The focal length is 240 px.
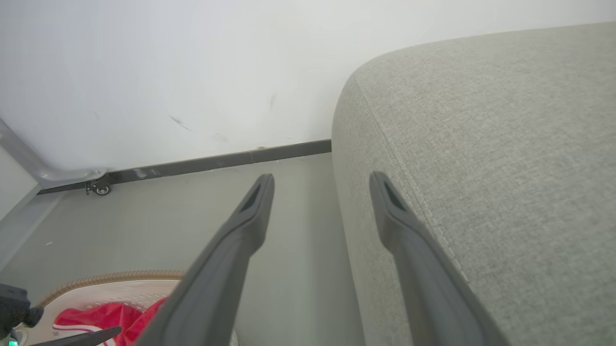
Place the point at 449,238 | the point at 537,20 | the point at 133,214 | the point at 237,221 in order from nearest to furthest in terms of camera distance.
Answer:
the point at 237,221
the point at 449,238
the point at 537,20
the point at 133,214

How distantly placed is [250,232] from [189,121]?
0.698 metres

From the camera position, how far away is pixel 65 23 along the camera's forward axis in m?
0.514

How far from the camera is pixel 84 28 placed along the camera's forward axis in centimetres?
52.3

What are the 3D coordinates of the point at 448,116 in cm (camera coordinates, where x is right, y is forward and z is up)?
(11.1, 19.1, 4.5)

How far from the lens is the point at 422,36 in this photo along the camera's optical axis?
56.7cm

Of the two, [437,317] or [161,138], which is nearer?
[437,317]

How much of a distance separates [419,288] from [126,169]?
941mm

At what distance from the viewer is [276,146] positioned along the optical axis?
0.756 m

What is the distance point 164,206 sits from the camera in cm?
68.8

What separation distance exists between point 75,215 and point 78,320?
1.639 ft

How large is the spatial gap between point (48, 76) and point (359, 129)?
78.8 cm

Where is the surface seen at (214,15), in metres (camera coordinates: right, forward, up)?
(-0.197, 0.528, 0.333)

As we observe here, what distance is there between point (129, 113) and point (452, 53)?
75.5 cm

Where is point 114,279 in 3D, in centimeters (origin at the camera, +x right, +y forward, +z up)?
(-29.6, 34.9, -16.3)

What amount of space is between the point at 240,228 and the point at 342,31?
0.590 m

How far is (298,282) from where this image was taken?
1.566 feet

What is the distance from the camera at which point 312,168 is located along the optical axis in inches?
29.17

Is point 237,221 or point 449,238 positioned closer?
point 237,221

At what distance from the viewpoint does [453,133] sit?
0.177m

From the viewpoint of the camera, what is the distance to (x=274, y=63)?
598 millimetres

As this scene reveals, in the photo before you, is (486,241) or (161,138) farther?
(161,138)

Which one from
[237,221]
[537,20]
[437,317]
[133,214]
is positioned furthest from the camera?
[133,214]
